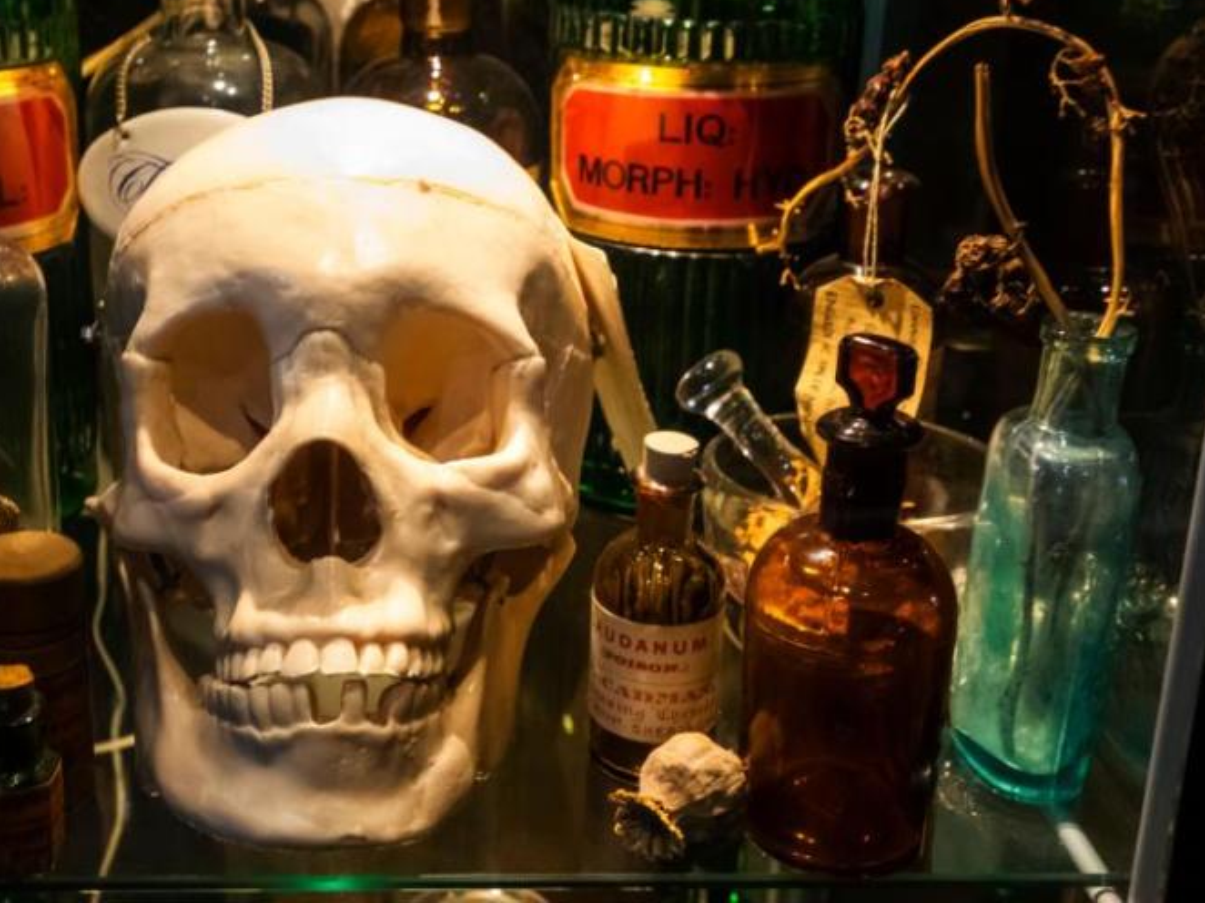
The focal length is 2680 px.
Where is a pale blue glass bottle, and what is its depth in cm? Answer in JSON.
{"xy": [1049, 572], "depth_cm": 77.2}
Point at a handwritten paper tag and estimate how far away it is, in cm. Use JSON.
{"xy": [849, 319], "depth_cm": 84.9}
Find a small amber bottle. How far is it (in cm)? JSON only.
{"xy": [850, 645], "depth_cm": 74.9}
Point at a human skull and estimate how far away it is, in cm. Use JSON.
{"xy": [339, 465], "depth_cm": 77.3}
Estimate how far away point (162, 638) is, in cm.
77.1
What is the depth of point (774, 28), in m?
0.884
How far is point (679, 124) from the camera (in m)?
0.885
